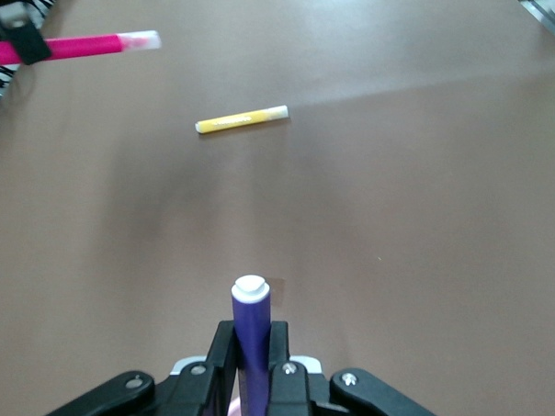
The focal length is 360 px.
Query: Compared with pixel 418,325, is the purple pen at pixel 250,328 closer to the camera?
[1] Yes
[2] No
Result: 1
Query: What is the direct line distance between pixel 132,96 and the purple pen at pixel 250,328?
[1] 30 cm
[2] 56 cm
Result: 2
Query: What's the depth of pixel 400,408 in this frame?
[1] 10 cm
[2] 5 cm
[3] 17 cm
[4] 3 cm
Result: 1
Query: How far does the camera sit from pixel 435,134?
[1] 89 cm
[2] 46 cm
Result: 2
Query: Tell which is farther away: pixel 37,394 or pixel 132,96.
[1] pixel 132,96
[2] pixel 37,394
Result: 1
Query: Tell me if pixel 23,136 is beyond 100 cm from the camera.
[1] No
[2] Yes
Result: 1
